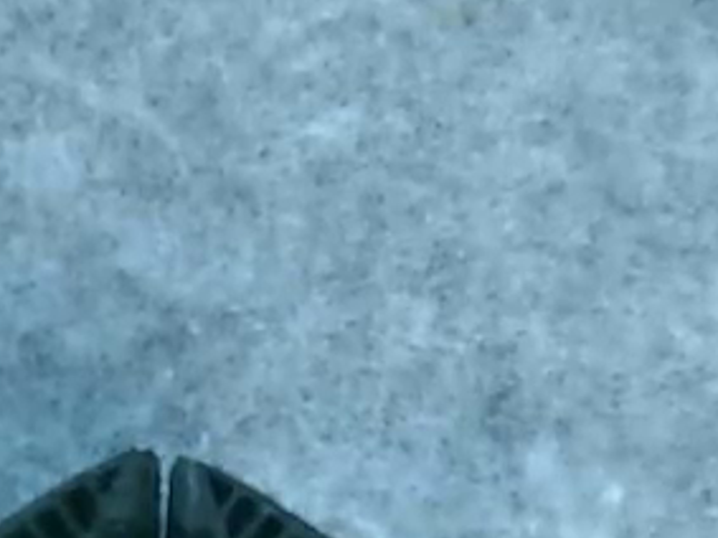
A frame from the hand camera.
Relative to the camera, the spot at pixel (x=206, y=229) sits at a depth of 0.140 meters.
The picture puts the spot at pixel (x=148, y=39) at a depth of 0.143 meters.
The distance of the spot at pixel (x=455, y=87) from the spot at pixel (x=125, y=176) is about 0.043 meters.
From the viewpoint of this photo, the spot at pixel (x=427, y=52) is 0.146 meters away.
